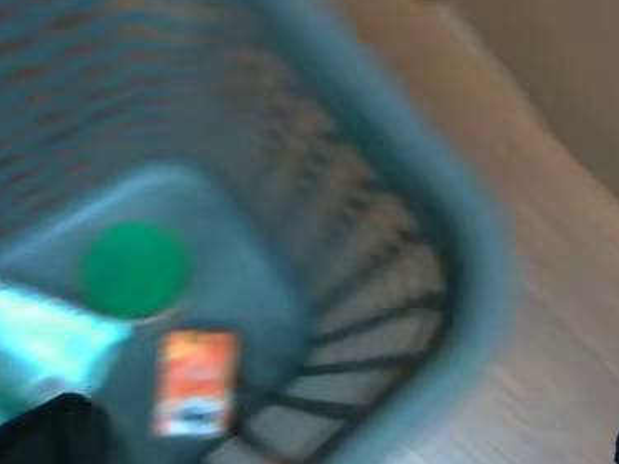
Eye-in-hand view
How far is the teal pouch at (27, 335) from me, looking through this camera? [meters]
around 0.407 m
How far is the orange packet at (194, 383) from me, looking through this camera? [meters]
around 0.413 m
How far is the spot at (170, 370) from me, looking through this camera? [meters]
around 0.414 m
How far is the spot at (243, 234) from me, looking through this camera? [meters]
around 0.481 m
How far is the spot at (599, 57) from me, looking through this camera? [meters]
around 0.535 m
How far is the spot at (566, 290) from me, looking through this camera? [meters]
around 0.552 m
